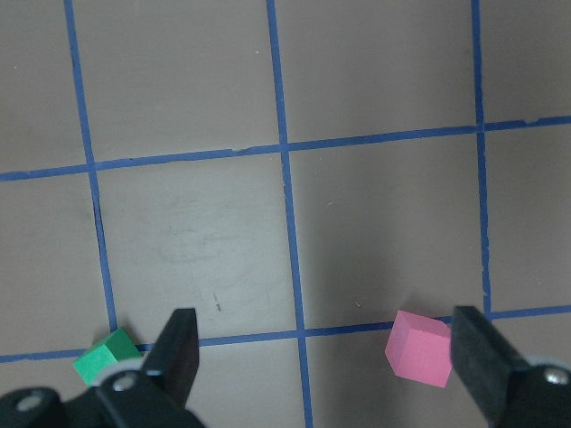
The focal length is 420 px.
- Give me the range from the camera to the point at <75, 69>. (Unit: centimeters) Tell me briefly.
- About 50.5 cm from the camera.
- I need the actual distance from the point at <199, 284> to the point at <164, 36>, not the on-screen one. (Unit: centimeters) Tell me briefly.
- Estimated: 30.1 cm.
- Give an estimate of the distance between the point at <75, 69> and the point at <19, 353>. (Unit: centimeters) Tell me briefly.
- 36.5 cm or so.
